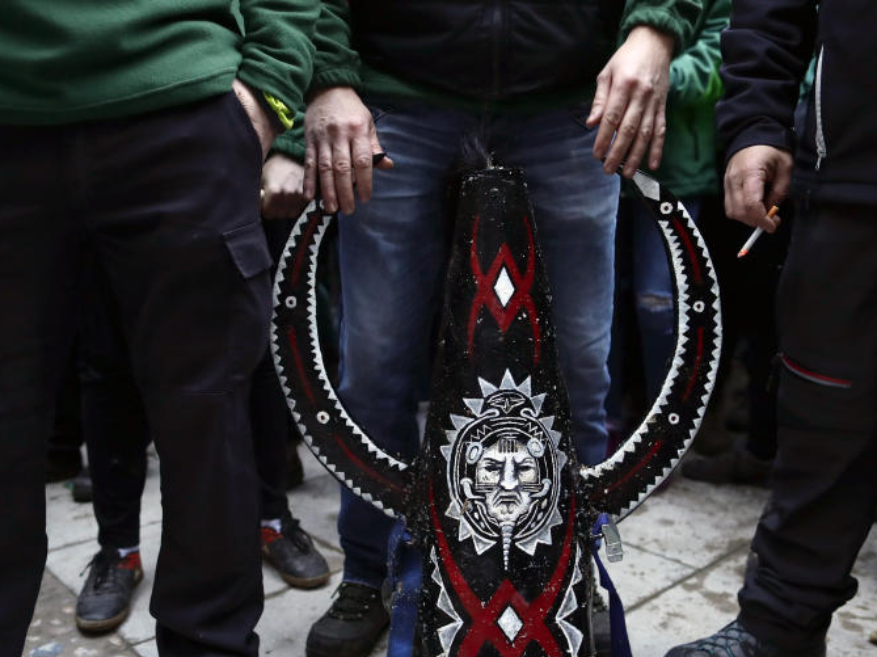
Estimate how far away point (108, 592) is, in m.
2.486
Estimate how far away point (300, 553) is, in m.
2.701
